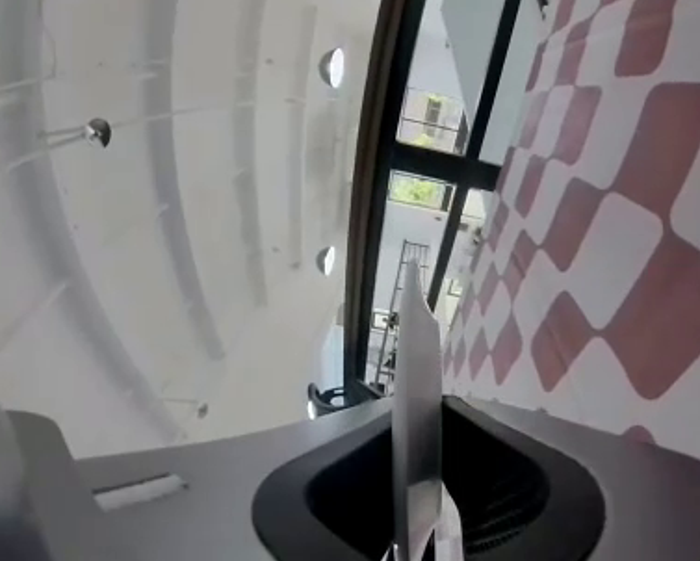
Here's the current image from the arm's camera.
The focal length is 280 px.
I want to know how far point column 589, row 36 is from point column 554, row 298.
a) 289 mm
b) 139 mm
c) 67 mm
a)
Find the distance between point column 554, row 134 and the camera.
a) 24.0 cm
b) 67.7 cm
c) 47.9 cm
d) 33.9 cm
a)
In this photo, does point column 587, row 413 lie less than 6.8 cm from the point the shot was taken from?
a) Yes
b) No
b)
